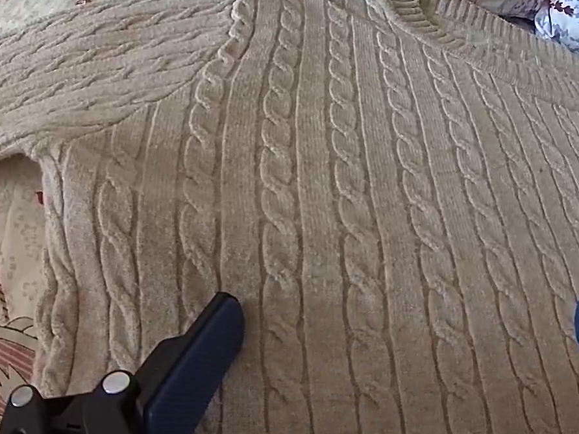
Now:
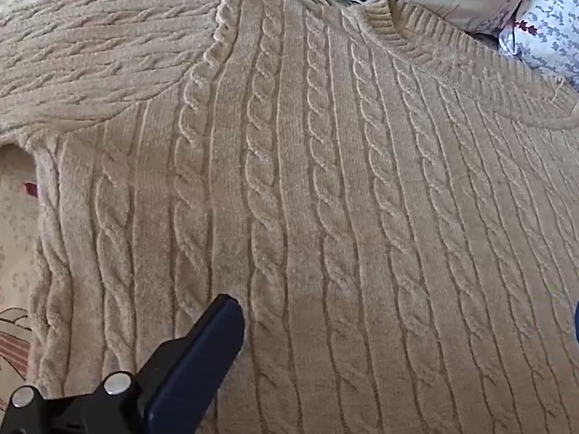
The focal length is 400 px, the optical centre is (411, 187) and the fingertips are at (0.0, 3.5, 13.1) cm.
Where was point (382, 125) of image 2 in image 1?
[412, 114]
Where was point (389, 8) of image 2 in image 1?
out of view
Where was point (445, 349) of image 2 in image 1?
[480, 358]
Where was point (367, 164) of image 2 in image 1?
[395, 156]
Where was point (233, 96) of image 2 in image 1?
[248, 92]
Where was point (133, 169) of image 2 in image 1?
[140, 173]
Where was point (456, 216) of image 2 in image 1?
[494, 208]
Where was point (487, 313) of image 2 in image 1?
[528, 316]
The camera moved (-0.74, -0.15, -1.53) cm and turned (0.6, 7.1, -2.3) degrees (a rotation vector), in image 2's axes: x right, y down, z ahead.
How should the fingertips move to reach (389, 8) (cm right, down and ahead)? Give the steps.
Same point in image 1: out of view, so can't triangulate
Estimated depth ≈ 28.3 cm
Right of the camera ≈ -1.7 cm
Down from the camera ≈ -13.6 cm
Offset = (right, down, depth) - fingertips = (-1.7, -13.6, 28.3) - (0.0, 3.5, 13.1) = (-1.7, -17.1, 15.2) cm
Between the fingers? no
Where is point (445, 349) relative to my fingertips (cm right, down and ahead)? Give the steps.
Same point in image 1: (480, 358)
Lens distortion: too large to triangulate
Estimated depth ≈ 13.8 cm
Right of the camera ≈ 1.3 cm
Down from the camera ≈ 6.0 cm
Offset = (right, down, depth) - fingertips = (1.3, 6.0, 13.8) - (0.0, 3.5, 13.1) = (1.3, 2.5, 0.7) cm
Between the fingers? no
